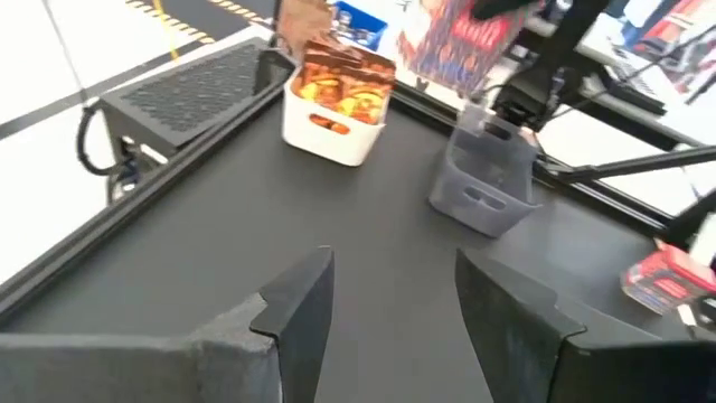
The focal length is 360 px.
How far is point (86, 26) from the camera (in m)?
1.940
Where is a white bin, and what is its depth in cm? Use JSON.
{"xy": [344, 149], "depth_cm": 49.8}
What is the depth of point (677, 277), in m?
0.481
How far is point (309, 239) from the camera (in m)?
0.427
